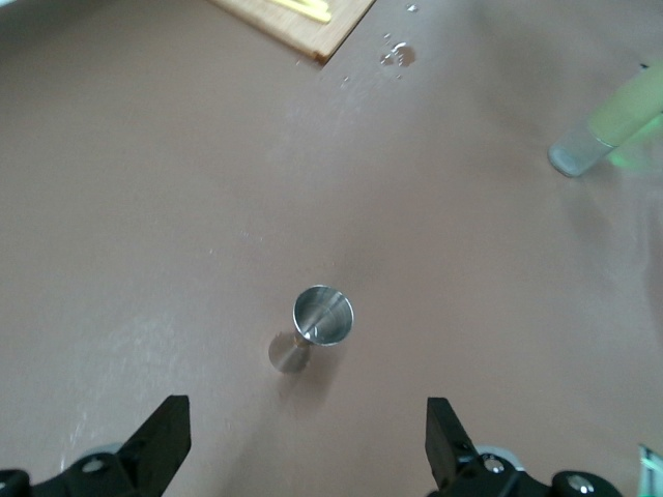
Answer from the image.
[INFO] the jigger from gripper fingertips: 6.1 inches
